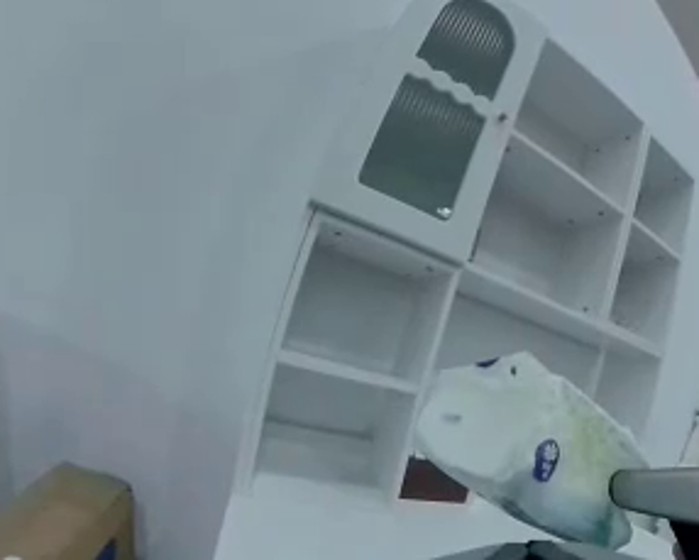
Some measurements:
farther from camera: pixel [548, 519] than pixel [340, 123]? nope
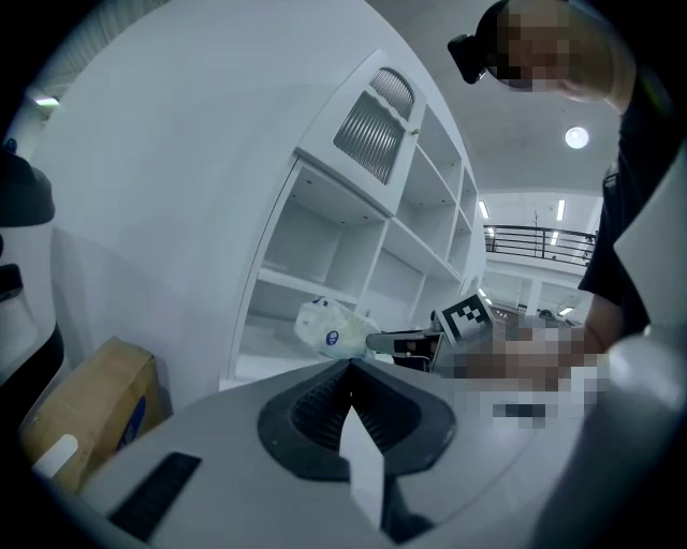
farther from camera: pixel [426, 148] than pixel [350, 262]? yep
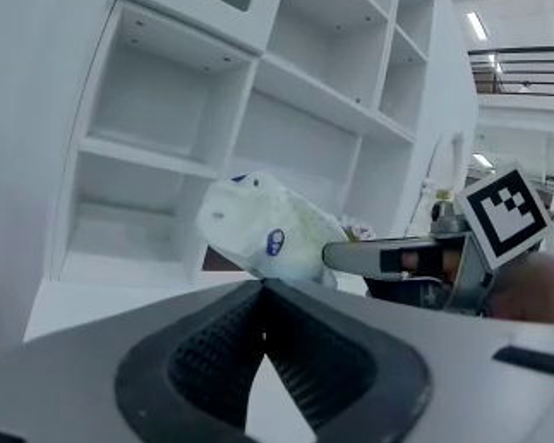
farther from camera: pixel [67, 308] than pixel [484, 148]? nope
